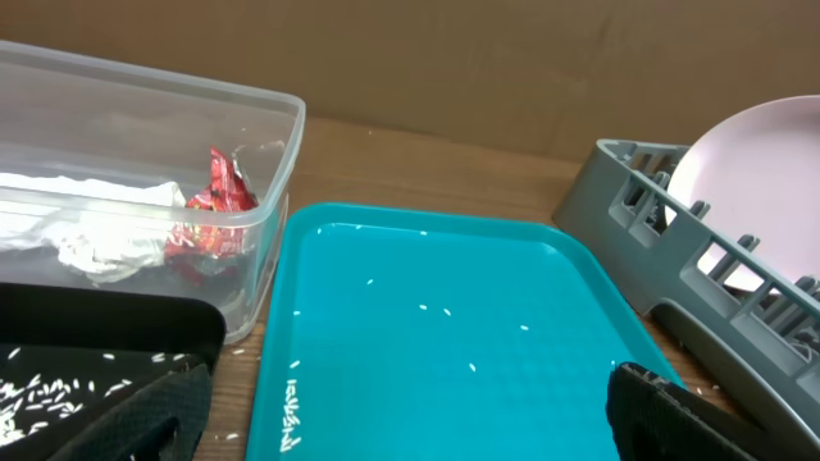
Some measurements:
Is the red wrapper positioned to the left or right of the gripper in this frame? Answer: Left.
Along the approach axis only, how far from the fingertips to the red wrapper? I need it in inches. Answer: 5.1in.
